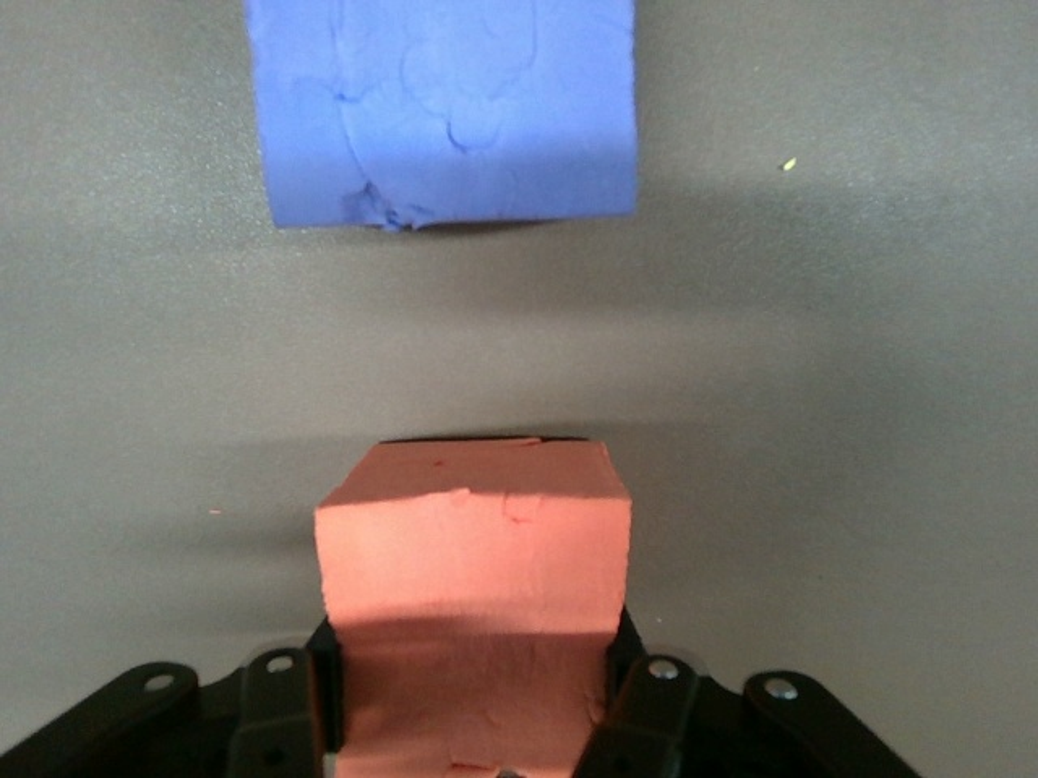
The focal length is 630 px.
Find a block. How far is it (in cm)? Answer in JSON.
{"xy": [474, 555], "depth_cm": 11.7}
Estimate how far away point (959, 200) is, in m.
0.165
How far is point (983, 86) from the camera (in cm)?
15.7
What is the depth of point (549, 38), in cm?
9.9
